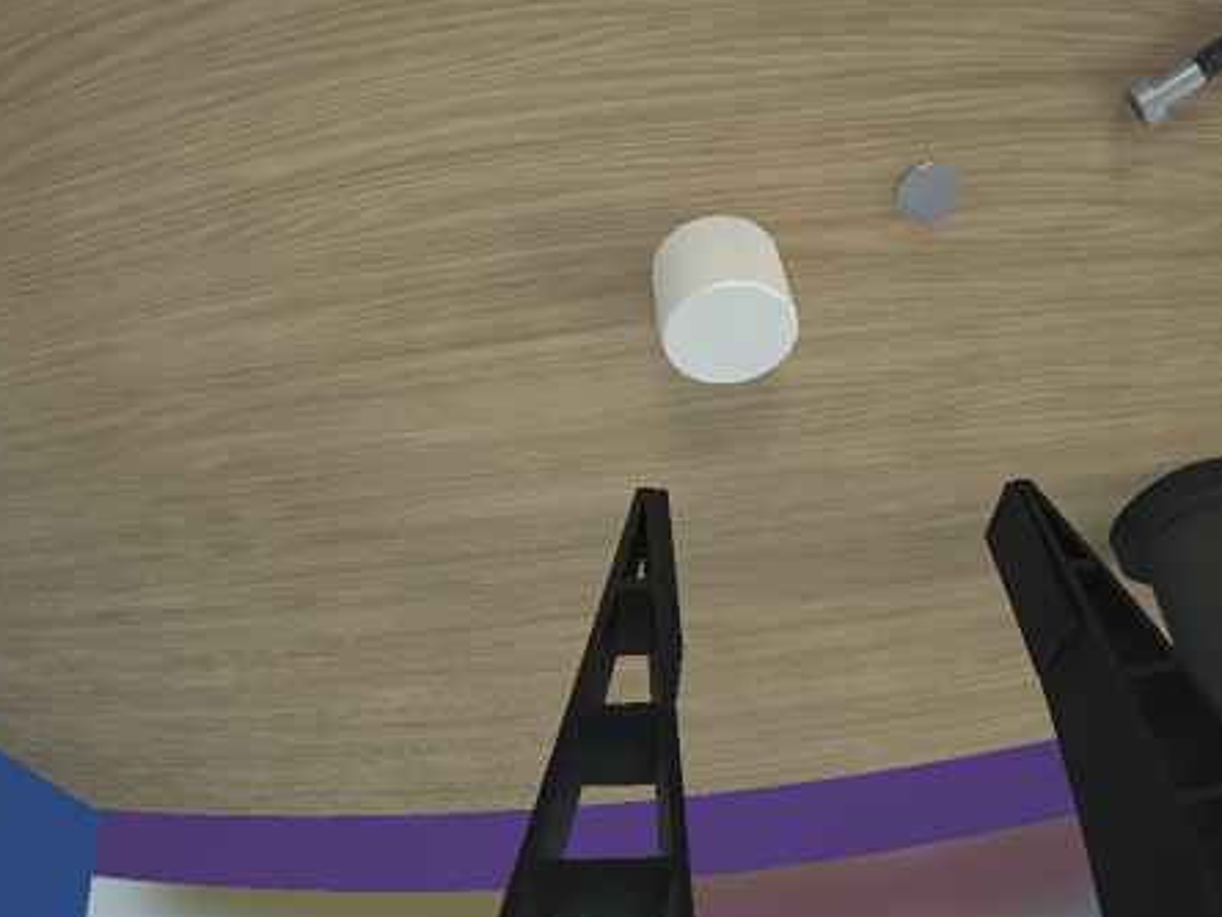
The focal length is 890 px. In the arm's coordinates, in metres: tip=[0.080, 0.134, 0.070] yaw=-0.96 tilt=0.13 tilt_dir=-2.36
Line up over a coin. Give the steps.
Coin: at (928, 191)
Spot straight below the gripper: (713, 79)
Error right in the image ≈ 0.070 m
Error up in the image ≈ -0.034 m
Image right, in the arm's axes = (cos(yaw), sin(yaw)) = (cos(-0.96), sin(-0.96)) = (0.574, -0.819)
Image up, in the arm's axes = (-sin(yaw), cos(yaw)) = (0.819, 0.574)
Move = error right * image right + error up * image up = 0.070 * (0.574, -0.819) + (-0.034) * (0.819, 0.574) = (0.012, -0.077) m
New position = tip + move = (0.080, 0.134) + (0.012, -0.077) = (0.092, 0.057) m
Distance to move = sqrt(0.012^2 + (-0.077)^2) = 0.078 m
Lined up before moving (within 0.02 m)? 0.078 >= 0.02, so no
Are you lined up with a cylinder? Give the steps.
Cylinder: at (722, 301)
Spot straight below the gripper: (713, 79)
Error right in the image ≈ 0.002 m
Error up in the image ≈ -0.053 m
Image right, in the arm's axes = (cos(yaw), sin(yaw)) = (cos(-0.96), sin(-0.96)) = (0.574, -0.819)
Image up, in the arm's axes = (-sin(yaw), cos(yaw)) = (0.819, 0.574)
Move = error right * image right + error up * image up = 0.002 * (0.574, -0.819) + (-0.053) * (0.819, 0.574) = (-0.042, -0.032) m
New position = tip + move = (0.080, 0.134) + (-0.042, -0.032) = (0.038, 0.102) m
Distance to move = sqrt((-0.042)^2 + (-0.032)^2) = 0.053 m
Lined up (within 0.02 m)? 0.053 >= 0.02, so no
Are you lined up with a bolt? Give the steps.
Bolt: at (1193, 72)
Spot straight below the gripper: (713, 79)
Error right in the image ≈ 0.144 m
Error up in the image ≈ 0.023 m
Image right, in the arm's axes = (cos(yaw), sin(yaw)) = (cos(-0.96), sin(-0.96)) = (0.574, -0.819)
Image up, in the arm's axes = (-sin(yaw), cos(yaw)) = (0.819, 0.574)
Move = error right * image right + error up * image up = 0.144 * (0.574, -0.819) + 0.023 * (0.819, 0.574) = (0.101, -0.105) m
New position = tip + move = (0.080, 0.134) + (0.101, -0.105) = (0.181, 0.029) m
Distance to move = sqrt(0.101^2 + (-0.105)^2) = 0.146 m
Lined up (within 0.02 m)? 0.146 >= 0.02, so no
